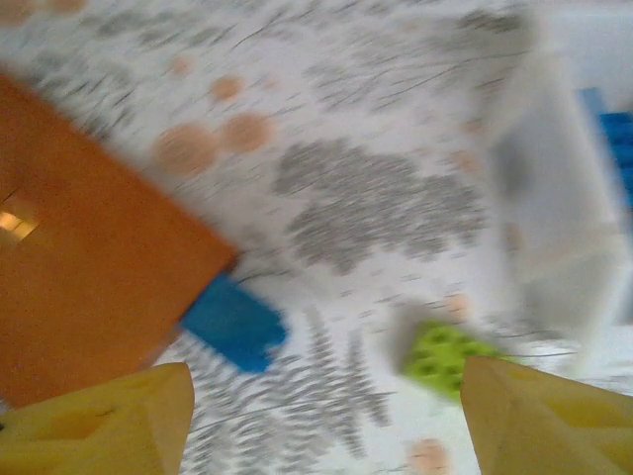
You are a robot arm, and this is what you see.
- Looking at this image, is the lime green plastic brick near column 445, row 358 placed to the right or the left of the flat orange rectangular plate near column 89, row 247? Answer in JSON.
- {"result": "right"}
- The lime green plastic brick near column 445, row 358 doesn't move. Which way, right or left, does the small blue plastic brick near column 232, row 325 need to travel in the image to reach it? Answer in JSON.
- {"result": "right"}
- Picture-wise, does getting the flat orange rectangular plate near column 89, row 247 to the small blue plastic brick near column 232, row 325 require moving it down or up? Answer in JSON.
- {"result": "down"}
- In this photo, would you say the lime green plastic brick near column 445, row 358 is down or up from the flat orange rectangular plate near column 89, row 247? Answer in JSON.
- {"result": "down"}
